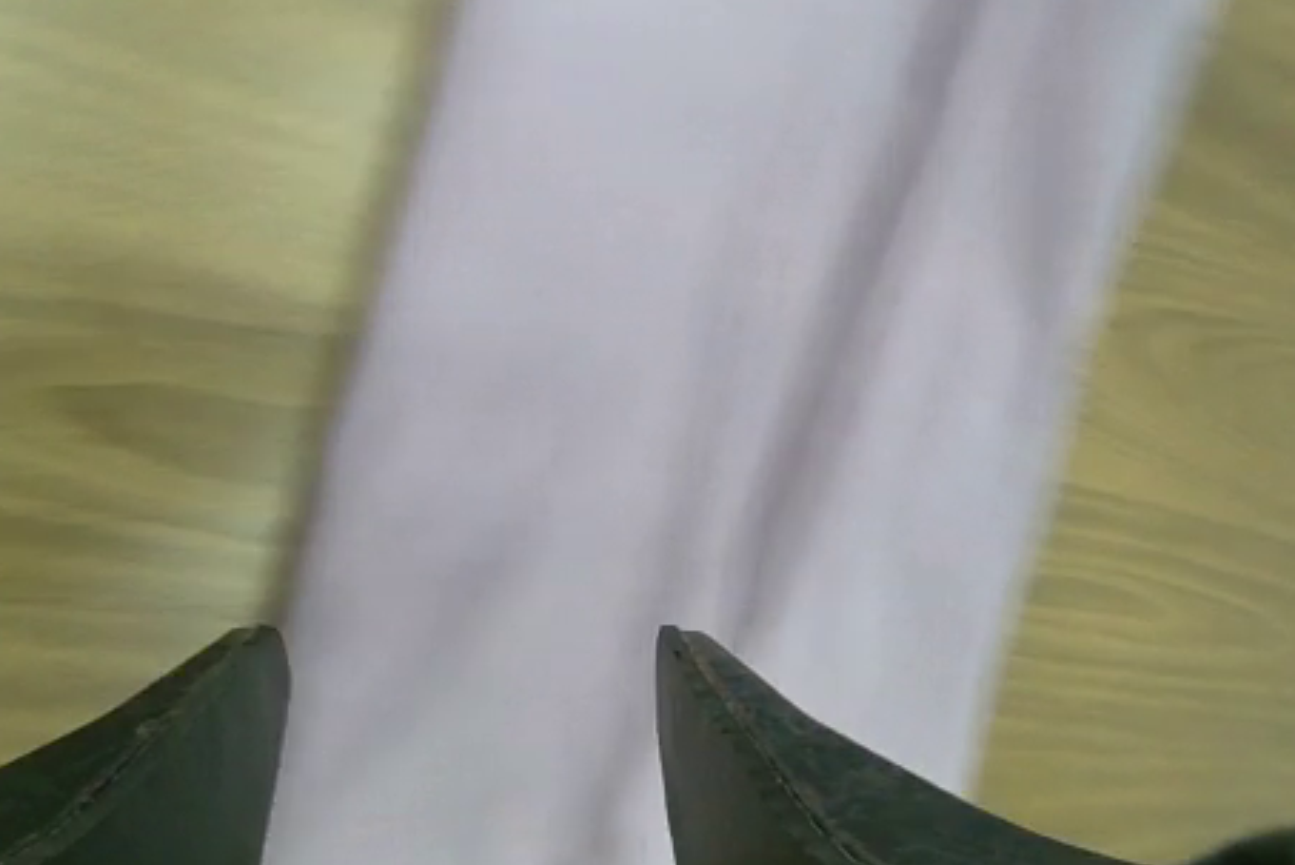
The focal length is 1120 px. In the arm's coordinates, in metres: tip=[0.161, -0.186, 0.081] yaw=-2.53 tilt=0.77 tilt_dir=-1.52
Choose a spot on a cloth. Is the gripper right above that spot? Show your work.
Cloth: at (800, 118)
Where the gripper would land: (310, 533)
Gap right in the image ≈ 0.108 m
Gap up in the image ≈ 0.077 m
Image right, in the arm's axes = (cos(yaw), sin(yaw)) = (cos(-2.53), sin(-2.53)) = (-0.819, -0.574)
Image up, in the arm's axes = (-sin(yaw), cos(yaw)) = (0.574, -0.819)
Move = gap right × image right + gap up × image up = 0.108 × (-0.819, -0.574) + 0.077 × (0.574, -0.819) = (-0.044, -0.125) m
Target = tip + move = (0.161, -0.186) + (-0.044, -0.125) = (0.117, -0.311) m
Length of the move = √((-0.044)² + (-0.125)²) = 0.133 m
Lined up (within 0.02 m)? 0.133 ≥ 0.02, so no
